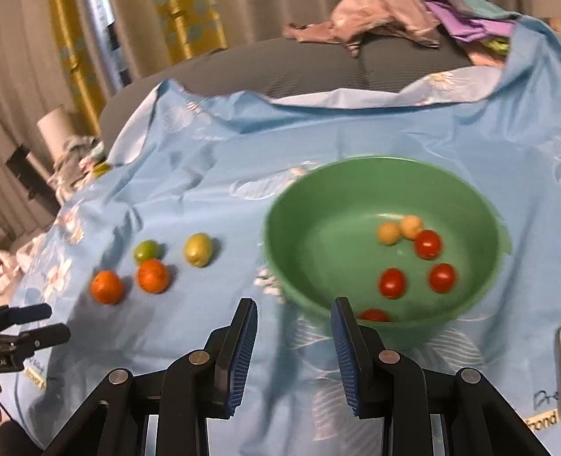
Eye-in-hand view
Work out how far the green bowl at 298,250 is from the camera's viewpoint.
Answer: The camera is 11.2 in from the green bowl at 298,250.
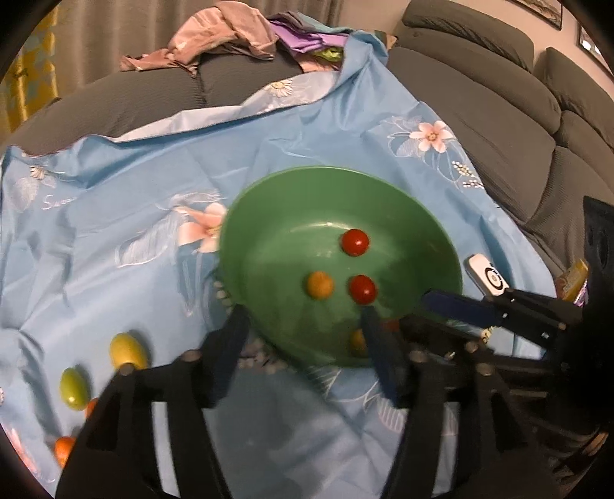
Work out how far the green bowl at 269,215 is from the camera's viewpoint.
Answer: The camera is 9.4 in from the green bowl at 269,215.
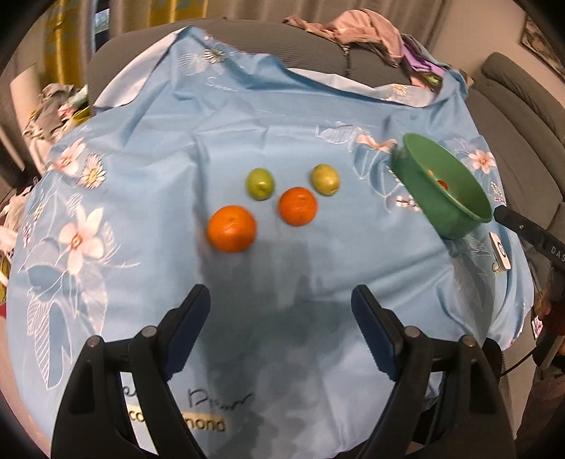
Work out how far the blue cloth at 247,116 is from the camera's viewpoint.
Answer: The camera is 12.5 in from the blue cloth at 247,116.
